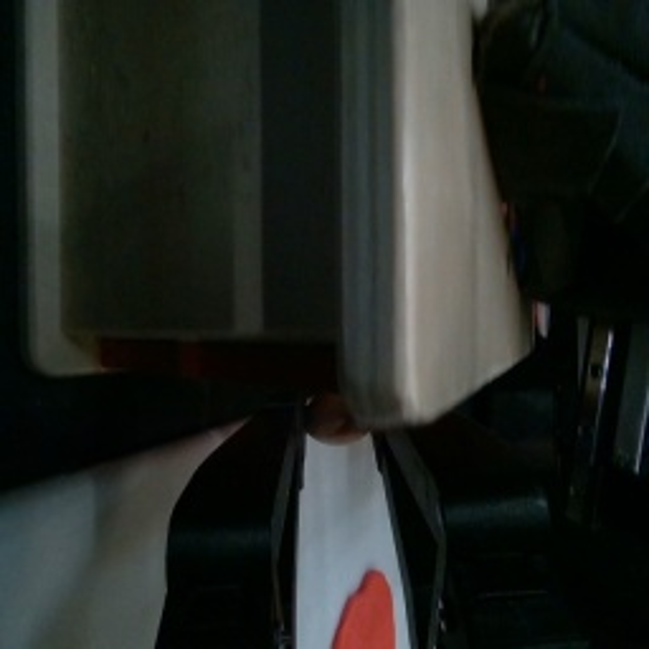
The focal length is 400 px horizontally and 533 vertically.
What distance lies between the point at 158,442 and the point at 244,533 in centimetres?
6.9

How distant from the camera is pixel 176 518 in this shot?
7.2 centimetres

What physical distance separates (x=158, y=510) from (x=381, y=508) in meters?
0.178

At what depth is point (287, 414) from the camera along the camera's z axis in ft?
0.360

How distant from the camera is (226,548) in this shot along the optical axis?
0.070m

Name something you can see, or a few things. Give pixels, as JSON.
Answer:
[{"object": "pale wooden box", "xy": [229, 178]}]

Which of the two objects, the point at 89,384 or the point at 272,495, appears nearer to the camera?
the point at 272,495

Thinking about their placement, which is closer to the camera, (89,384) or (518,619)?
(518,619)

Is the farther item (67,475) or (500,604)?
(67,475)

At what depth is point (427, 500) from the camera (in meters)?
0.080

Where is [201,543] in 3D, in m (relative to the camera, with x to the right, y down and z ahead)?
(-0.022, 0.029, 0.070)

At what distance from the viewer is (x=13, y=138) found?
0.092 metres

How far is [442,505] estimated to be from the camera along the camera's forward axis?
0.073 metres

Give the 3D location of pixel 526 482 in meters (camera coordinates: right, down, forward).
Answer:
(0.038, 0.022, 0.076)

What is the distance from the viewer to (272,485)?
8.0 cm

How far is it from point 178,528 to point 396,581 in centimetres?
26.1

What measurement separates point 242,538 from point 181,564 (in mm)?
11

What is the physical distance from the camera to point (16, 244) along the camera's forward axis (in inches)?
3.66
